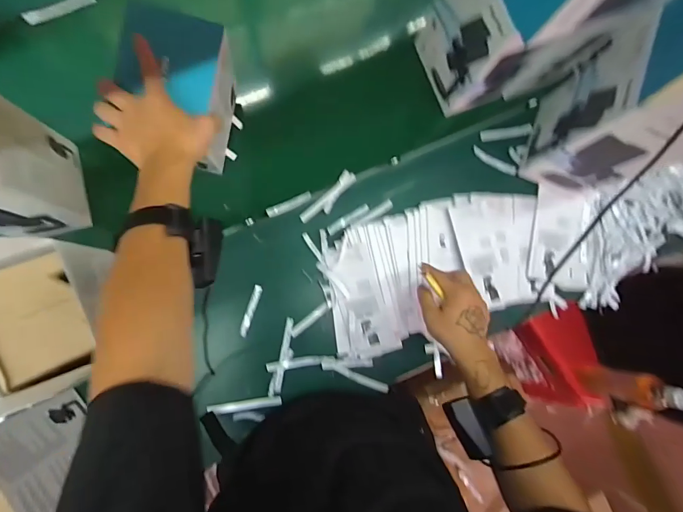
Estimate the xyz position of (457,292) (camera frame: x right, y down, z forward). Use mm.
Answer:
(155, 51, 548)

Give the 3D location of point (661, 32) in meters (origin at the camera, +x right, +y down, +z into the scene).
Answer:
(0.373, -0.262, 0.500)

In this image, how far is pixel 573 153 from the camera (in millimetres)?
634

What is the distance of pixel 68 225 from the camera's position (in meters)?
0.620

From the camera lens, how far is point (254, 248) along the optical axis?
665 mm

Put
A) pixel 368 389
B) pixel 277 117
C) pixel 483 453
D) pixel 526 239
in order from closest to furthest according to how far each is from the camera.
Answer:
pixel 483 453 → pixel 368 389 → pixel 526 239 → pixel 277 117

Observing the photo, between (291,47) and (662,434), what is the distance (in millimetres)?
1928

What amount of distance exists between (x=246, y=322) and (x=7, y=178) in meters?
0.384

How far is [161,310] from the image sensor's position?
0.292 m

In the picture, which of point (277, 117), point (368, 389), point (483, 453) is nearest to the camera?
point (483, 453)

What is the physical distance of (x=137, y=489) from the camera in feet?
0.661

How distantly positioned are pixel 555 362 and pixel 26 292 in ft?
3.585

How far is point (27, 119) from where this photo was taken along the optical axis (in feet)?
1.634

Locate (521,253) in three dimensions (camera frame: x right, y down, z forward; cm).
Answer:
(31.2, -0.3, 71.8)

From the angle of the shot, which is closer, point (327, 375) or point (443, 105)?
point (327, 375)

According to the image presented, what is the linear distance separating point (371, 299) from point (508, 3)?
0.443 m

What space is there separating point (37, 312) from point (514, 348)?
143.5 cm

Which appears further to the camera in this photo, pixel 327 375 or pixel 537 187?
pixel 537 187

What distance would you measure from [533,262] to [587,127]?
0.775 ft

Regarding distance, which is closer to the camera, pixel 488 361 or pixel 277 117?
pixel 488 361

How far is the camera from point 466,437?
470 mm

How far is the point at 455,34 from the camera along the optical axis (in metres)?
0.623

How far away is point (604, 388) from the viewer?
3.005 ft
